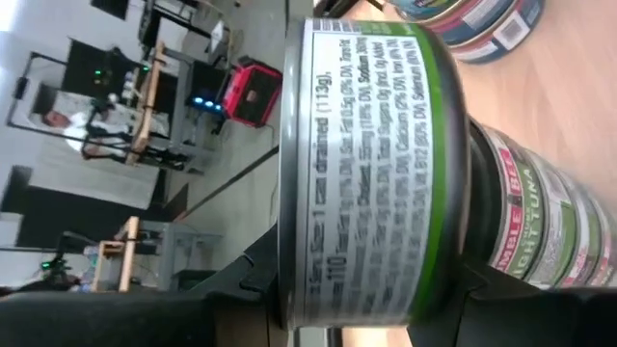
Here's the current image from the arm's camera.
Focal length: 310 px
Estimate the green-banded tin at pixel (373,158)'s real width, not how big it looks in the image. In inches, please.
1.4 inches

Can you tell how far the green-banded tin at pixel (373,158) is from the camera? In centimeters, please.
5.9 centimeters

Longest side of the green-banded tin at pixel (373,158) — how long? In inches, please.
2.8 inches

